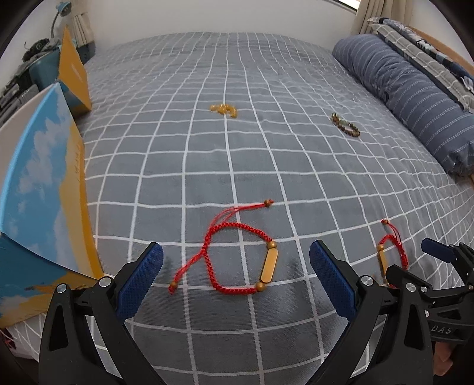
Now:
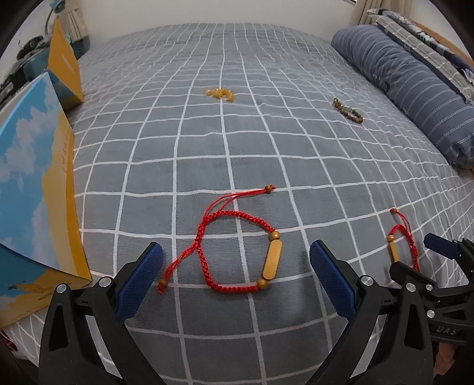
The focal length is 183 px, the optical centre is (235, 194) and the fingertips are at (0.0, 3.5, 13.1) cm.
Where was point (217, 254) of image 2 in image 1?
[221, 260]
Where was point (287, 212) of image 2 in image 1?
[284, 224]
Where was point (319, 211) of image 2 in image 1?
[312, 223]
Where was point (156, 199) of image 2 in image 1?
[167, 211]
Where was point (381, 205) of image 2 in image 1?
[373, 217]
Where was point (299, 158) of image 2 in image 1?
[297, 174]
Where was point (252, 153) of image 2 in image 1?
[254, 170]
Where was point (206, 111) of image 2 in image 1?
[211, 127]
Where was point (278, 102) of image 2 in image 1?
[278, 118]
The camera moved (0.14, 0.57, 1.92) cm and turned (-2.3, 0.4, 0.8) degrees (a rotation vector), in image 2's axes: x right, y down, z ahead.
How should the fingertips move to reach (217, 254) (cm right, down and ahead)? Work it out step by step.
Match in image 1: (221, 260)
Lens distortion: small
Corrected for the turn = (221, 260) rotated by (2.3, -0.4, -0.8) degrees = (221, 252)
Parallax in x = 221 − 217 = 4 px, too small to triangulate
Depth ≈ 12.4 cm
Right of the camera ≈ -1.3 cm
Down from the camera ≈ 4.2 cm
Offset = (right, down, depth) − fingertips = (-1.3, 4.2, 12.4) − (0.0, 3.5, 13.1) = (-1.3, 0.7, -0.7) cm
Would closing now pinch that exact spot? yes
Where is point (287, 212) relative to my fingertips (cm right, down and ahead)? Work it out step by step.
Match in image 1: (284, 224)
Lens distortion: small
Corrected for the turn = (284, 224) rotated by (2.3, -0.4, -0.8) degrees = (283, 216)
Parallax in x = 283 − 287 = -4 px, too small to triangulate
Depth ≈ 14.5 cm
Right of the camera ≈ 4.3 cm
Down from the camera ≈ 1.5 cm
Offset = (right, down, depth) − fingertips = (4.3, 1.5, 14.5) − (0.0, 3.5, 13.1) = (4.3, -2.0, 1.4) cm
Would closing now pinch that exact spot? no
